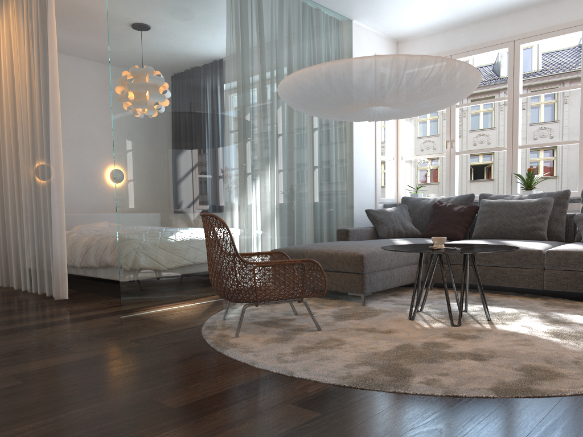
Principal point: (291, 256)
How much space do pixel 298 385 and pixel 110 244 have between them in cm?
280

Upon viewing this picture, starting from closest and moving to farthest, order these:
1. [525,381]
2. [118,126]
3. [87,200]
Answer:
[525,381] → [118,126] → [87,200]

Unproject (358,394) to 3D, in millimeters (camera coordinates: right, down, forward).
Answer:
(261, 533, 1949)

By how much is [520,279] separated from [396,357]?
2.01 meters

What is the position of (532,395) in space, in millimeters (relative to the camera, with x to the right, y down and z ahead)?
(902, 521, 1888)

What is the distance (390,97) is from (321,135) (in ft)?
6.04

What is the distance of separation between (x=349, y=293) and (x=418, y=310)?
22.7 inches

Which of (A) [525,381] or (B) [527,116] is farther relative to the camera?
(B) [527,116]

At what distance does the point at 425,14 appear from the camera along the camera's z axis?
17.5 ft

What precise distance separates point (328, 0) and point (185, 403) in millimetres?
4392

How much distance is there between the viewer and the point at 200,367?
7.62 ft

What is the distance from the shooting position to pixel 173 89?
12.4ft

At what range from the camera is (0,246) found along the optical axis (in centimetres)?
489

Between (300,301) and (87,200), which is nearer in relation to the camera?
(300,301)

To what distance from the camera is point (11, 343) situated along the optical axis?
9.29ft

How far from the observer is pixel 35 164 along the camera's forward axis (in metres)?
4.26

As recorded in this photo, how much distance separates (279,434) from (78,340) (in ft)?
5.74

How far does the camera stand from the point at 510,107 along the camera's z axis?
210 inches

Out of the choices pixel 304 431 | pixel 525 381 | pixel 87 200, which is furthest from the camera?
pixel 87 200

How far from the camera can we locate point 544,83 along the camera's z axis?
54807mm

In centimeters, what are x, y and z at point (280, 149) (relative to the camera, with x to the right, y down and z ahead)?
(-10, -99, 468)

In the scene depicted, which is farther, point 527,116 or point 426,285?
point 527,116

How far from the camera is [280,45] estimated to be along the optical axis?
463 cm
